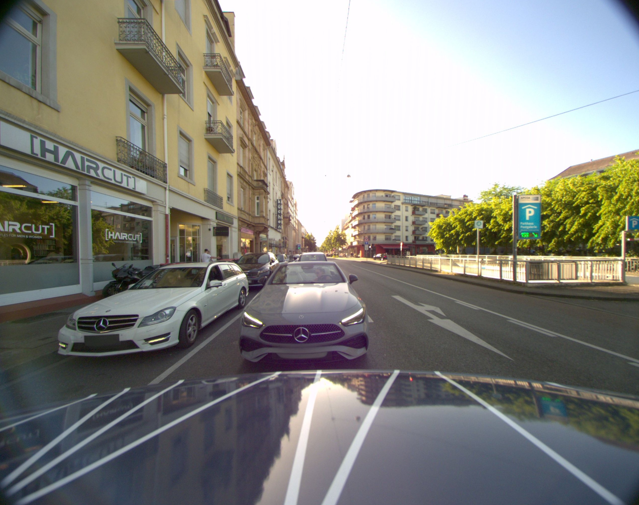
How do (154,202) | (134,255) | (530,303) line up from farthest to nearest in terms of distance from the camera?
(134,255) → (154,202) → (530,303)

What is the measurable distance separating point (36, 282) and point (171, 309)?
486 centimetres

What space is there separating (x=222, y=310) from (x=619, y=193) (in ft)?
75.0

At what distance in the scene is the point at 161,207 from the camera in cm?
980

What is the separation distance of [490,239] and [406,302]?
2557cm

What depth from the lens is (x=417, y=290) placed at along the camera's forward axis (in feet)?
31.9

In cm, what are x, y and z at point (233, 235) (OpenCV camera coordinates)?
(-680, -134, 1821)

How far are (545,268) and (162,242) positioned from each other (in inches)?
635

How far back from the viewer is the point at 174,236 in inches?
526

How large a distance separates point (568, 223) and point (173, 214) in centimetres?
2833

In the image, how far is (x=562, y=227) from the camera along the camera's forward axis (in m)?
18.4

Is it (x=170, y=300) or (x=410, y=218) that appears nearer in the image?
(x=170, y=300)

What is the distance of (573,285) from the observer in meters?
9.51

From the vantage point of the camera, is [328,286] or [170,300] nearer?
[170,300]

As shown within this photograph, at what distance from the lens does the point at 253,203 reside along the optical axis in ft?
77.8

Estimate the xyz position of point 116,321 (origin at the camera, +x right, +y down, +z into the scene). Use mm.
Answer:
(-2976, 1015, 3354)

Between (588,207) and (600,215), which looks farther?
(588,207)

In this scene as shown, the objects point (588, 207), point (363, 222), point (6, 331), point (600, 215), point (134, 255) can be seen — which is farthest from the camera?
point (363, 222)

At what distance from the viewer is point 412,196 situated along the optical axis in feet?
216

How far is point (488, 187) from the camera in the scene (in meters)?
42.0

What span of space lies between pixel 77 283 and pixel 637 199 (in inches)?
998

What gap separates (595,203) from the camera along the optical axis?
16775 millimetres

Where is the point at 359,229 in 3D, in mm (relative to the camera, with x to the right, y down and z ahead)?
(11862, -6984, 69095)
